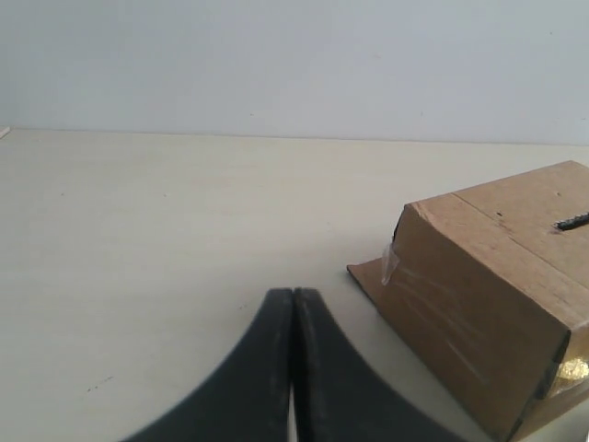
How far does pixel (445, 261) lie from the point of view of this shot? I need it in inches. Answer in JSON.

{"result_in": 11.6}

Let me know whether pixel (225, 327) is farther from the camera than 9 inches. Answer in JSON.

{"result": true}

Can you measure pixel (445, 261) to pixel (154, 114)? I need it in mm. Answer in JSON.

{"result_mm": 484}

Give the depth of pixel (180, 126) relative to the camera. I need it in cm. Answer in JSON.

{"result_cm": 65.5}

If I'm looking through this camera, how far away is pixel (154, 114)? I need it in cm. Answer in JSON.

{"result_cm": 64.2}

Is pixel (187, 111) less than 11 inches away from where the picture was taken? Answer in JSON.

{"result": false}

